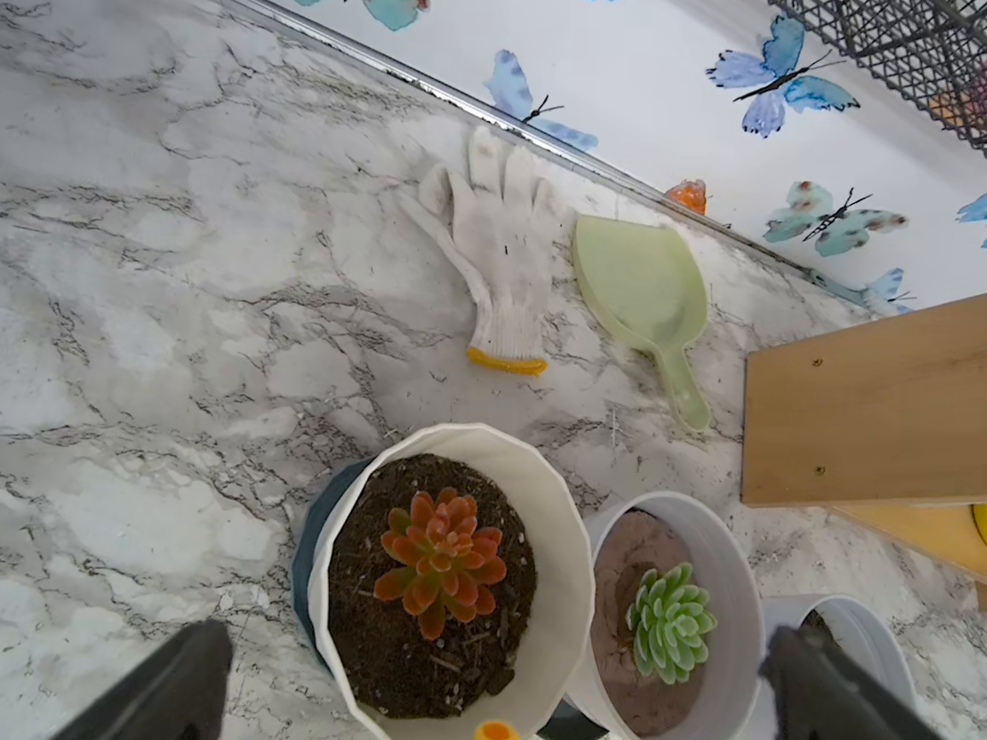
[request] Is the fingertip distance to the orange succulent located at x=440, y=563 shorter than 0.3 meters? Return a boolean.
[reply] true
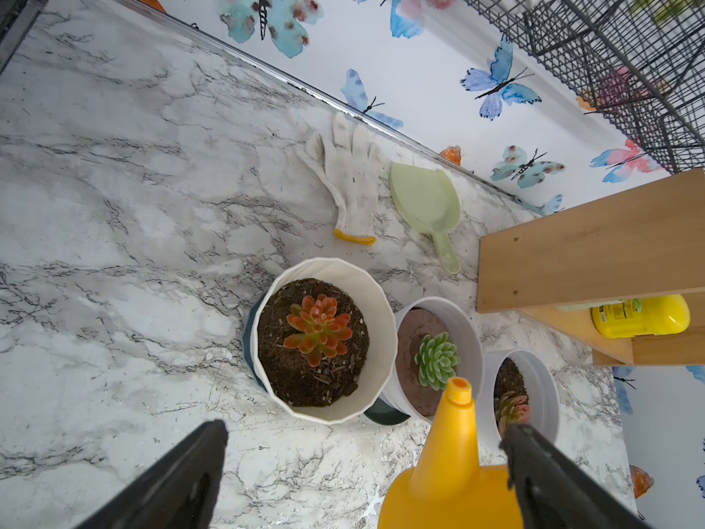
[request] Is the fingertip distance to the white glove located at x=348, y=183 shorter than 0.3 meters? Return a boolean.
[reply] false
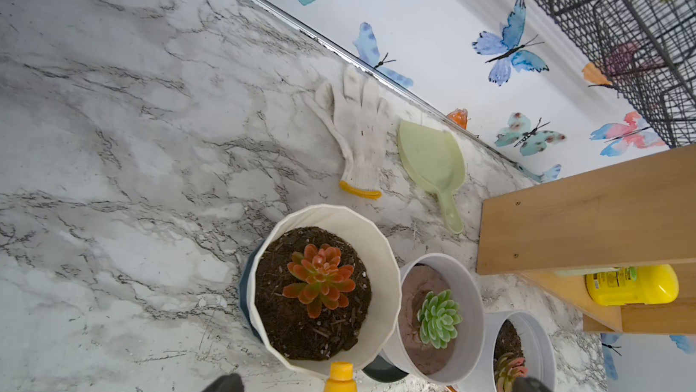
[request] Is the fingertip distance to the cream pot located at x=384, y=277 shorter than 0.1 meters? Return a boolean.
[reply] false
